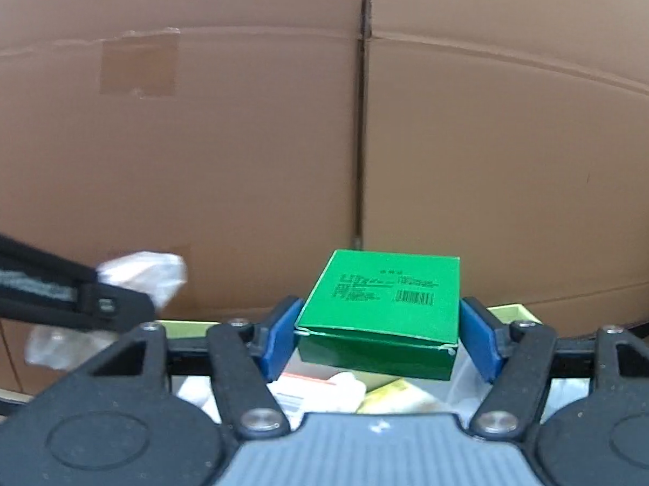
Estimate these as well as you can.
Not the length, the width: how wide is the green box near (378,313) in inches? 1.8 in
